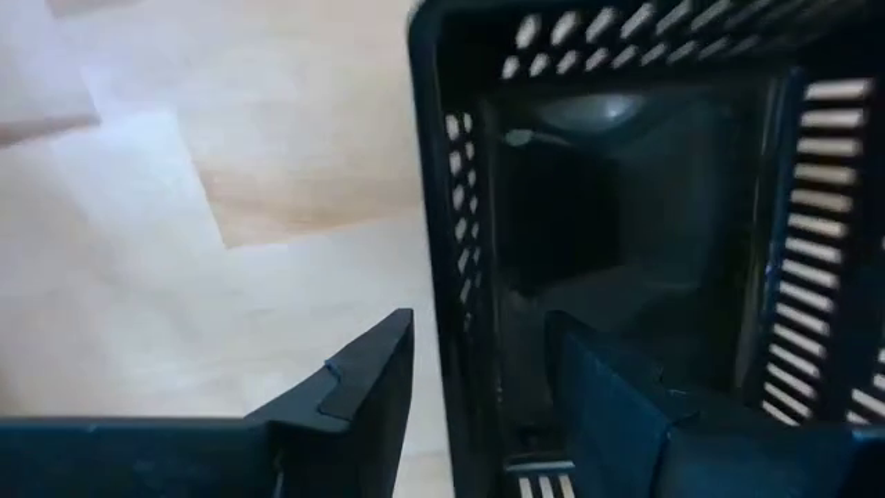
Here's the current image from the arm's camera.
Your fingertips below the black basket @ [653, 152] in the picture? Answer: yes
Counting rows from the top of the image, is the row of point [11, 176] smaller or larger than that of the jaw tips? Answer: smaller
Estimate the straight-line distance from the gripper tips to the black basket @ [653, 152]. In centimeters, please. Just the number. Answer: 7.4
